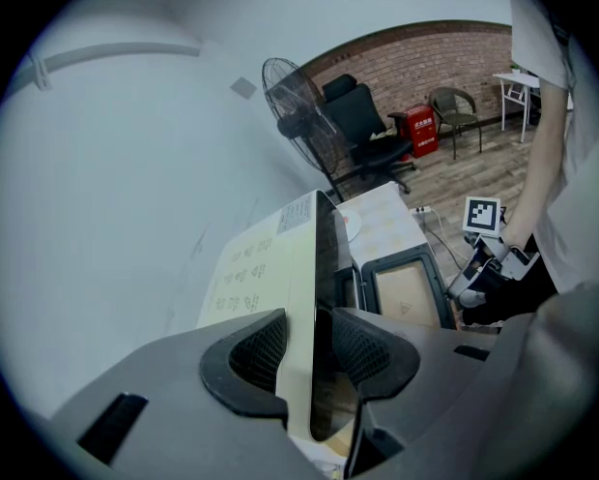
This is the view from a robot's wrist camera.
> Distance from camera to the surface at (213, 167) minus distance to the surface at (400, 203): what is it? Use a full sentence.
The front-to-back separation from the surface at (400, 203) back to the surface at (213, 167) is 0.171 metres.
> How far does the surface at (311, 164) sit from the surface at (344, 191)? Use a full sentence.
In the real scene, the surface at (344, 191) and the surface at (311, 164) are separated by 0.490 metres, point to point.
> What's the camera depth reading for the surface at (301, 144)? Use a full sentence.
In this image, the depth of the surface at (301, 144) is roughly 1.430 metres.
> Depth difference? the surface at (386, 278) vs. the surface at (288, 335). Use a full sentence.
The surface at (386, 278) sits deeper in the scene than the surface at (288, 335), by 0.210 metres.
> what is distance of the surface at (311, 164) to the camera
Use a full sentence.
In this image, the depth of the surface at (311, 164) is roughly 1.533 metres.
